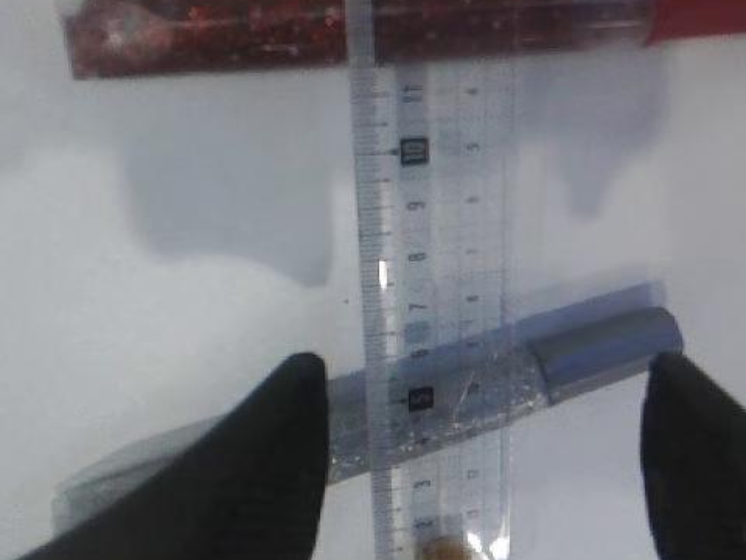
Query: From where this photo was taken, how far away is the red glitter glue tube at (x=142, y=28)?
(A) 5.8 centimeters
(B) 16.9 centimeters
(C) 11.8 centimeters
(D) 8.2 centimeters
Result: C
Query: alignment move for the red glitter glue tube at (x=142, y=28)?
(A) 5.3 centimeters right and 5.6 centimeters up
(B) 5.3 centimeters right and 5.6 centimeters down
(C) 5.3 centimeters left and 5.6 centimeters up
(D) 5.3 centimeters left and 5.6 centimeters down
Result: C
